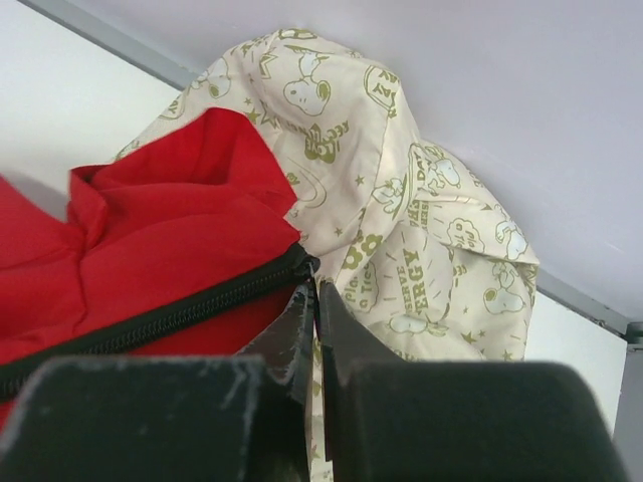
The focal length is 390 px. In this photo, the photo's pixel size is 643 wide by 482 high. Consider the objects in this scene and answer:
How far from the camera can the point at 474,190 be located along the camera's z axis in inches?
13.40

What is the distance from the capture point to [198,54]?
0.378 meters

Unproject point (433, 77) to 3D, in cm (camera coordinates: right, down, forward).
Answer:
(8.0, -12.0, 28.2)

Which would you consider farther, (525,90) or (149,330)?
(525,90)

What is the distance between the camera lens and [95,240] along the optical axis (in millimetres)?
233

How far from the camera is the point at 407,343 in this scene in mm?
303

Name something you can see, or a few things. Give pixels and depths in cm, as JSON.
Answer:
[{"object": "cream cartoon-printed garment", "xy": [422, 230], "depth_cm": 28.6}]

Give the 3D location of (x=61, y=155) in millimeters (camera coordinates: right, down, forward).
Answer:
(-239, -81, 353)

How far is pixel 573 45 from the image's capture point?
0.220 m

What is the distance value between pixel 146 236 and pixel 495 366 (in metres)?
0.215

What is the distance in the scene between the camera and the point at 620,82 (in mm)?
227

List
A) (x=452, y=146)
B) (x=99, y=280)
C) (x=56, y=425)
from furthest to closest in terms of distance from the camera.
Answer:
(x=452, y=146) → (x=99, y=280) → (x=56, y=425)

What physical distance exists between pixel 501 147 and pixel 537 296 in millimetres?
221

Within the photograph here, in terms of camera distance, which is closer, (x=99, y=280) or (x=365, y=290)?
(x=99, y=280)

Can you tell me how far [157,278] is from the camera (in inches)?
8.04

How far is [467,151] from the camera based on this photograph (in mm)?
332

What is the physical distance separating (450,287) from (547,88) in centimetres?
15.5

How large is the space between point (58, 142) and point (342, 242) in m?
0.282
